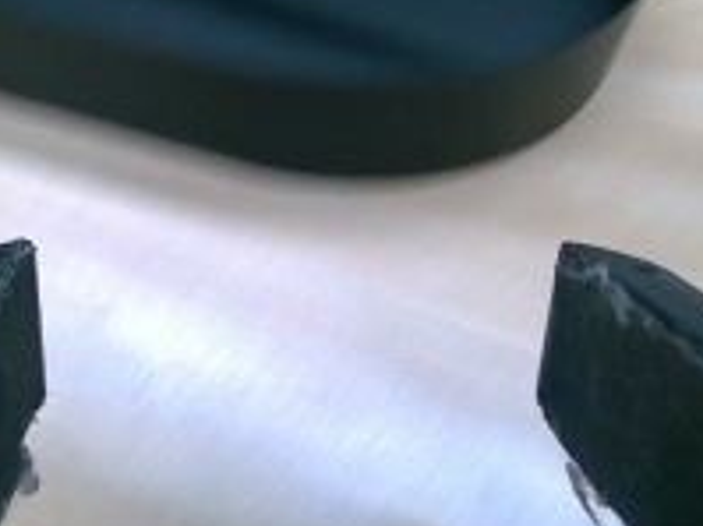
<question>Please estimate how far the surface at [461, 178] lies from the surface at [425, 467]. (in millimeters) Number only.</question>
<answer>68</answer>
<question>Find the depth of the surface at [602, 414]. (in millimeters) Number only.</question>
<answer>91</answer>
<question>From the camera's point of view, is the surface at [425, 467] more than 70 mm away? Answer yes or no.</question>
<answer>Yes</answer>
<question>The surface at [602, 414] is how far from the surface at [619, 213] (millimeters)? Number only.</question>
<answer>90</answer>
